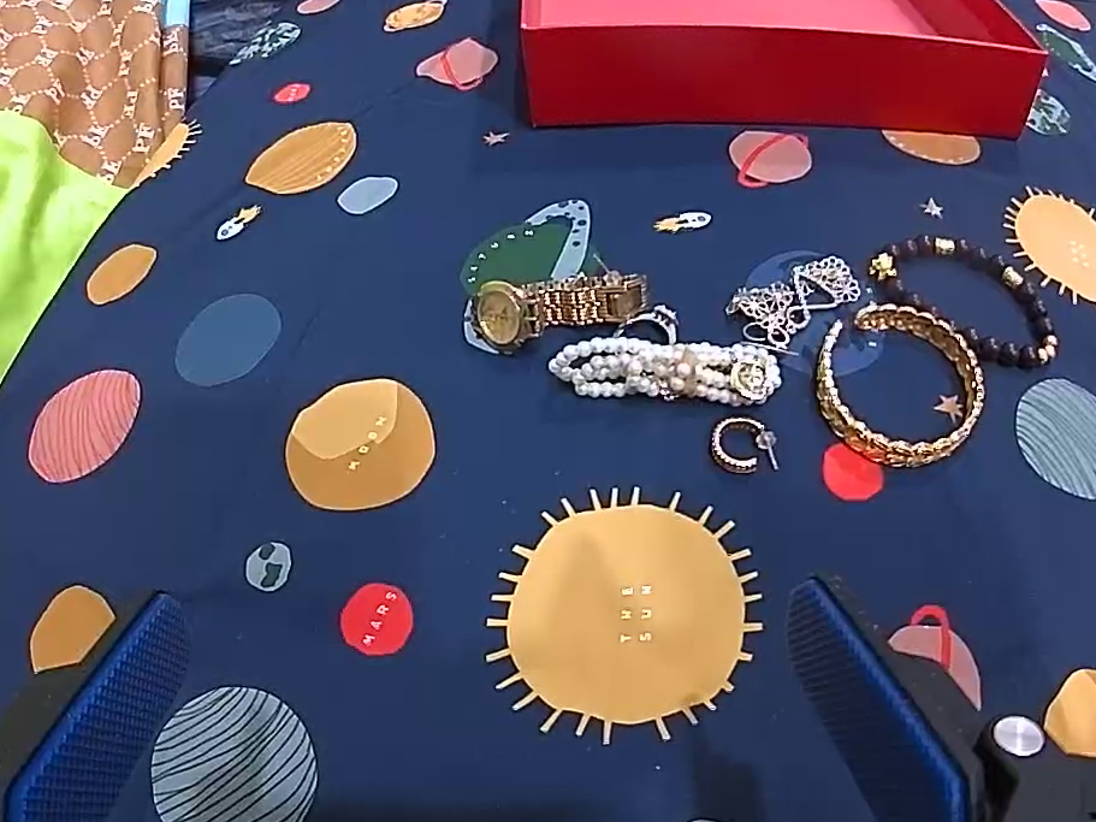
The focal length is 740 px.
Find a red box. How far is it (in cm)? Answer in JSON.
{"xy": [671, 3], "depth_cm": 37.5}
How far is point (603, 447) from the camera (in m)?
0.21
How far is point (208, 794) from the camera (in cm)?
15.7
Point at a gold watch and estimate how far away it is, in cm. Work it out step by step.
Location: (511, 312)
Opposite edges: (476, 317), (646, 305)
Size in the image = sqrt((646 - 476)^2 + (317 - 305)^2) = 170 px
Actual size ≈ 5.5 cm
Distance from the camera = focal length * actual size / size in the image = 740 * 5.5 / 170 = 23.9 cm
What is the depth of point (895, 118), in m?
0.28
